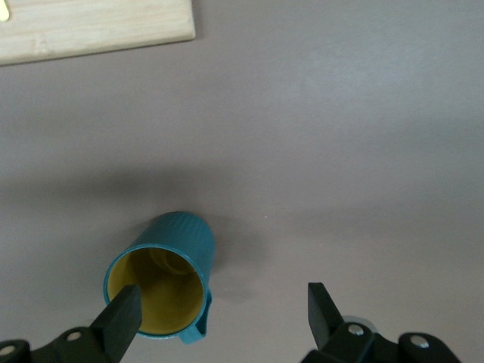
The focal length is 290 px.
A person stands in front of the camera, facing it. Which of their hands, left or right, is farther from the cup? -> left
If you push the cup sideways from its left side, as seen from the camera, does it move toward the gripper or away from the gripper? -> toward the gripper
